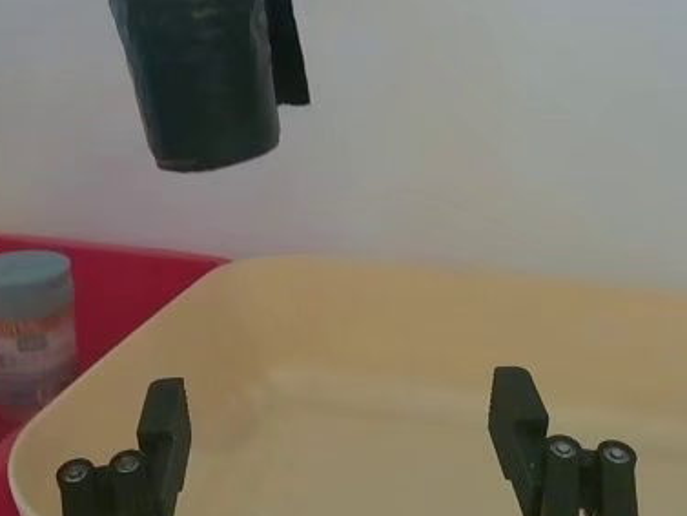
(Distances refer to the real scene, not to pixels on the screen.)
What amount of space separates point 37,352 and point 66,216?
6.16 inches

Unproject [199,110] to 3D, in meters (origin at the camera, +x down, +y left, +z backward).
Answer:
(-0.041, 0.040, -0.198)

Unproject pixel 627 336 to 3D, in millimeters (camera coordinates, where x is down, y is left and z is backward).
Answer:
(40, -144, -371)

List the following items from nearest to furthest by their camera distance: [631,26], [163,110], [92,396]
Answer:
1. [163,110]
2. [92,396]
3. [631,26]

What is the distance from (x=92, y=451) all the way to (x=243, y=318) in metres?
0.150

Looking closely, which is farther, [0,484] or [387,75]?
[387,75]

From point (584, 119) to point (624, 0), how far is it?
61 millimetres

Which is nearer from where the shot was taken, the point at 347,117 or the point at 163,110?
the point at 163,110

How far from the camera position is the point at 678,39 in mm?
365

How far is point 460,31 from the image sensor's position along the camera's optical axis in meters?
0.390

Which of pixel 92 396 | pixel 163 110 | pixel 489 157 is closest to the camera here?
pixel 163 110

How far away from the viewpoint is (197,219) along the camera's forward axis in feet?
1.509

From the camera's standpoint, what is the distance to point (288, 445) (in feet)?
1.188

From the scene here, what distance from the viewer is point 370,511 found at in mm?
317

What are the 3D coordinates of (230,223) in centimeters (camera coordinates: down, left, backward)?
(-2.2, 7.2, -45.5)

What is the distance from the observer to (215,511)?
314 millimetres

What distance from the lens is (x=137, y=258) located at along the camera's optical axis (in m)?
0.426

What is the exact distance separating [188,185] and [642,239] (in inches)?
10.66

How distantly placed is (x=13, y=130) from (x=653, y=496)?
1.438ft

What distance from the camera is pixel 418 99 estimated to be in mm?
406

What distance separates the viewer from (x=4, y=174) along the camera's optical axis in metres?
0.487

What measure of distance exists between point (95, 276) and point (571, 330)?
0.278 metres

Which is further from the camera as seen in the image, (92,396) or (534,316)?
(534,316)
